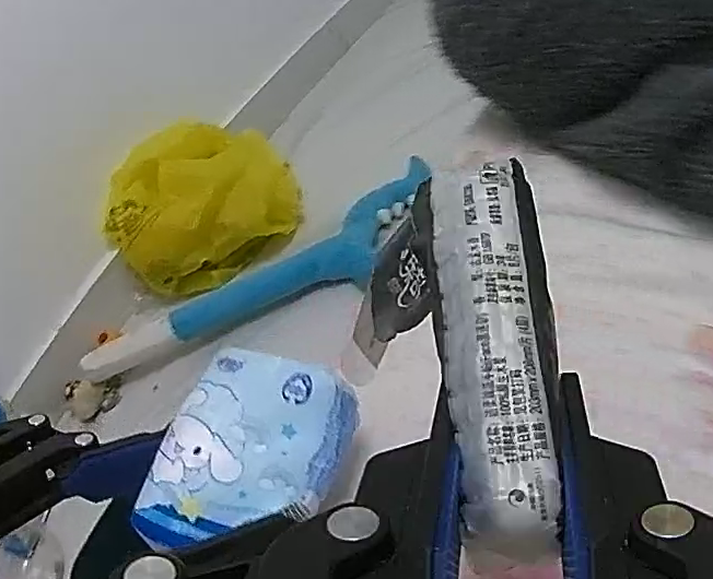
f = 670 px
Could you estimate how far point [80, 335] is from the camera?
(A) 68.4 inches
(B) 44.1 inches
B
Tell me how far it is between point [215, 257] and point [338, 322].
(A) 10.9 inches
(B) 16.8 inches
A
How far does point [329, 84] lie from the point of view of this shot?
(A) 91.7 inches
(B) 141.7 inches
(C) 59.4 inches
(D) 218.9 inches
C
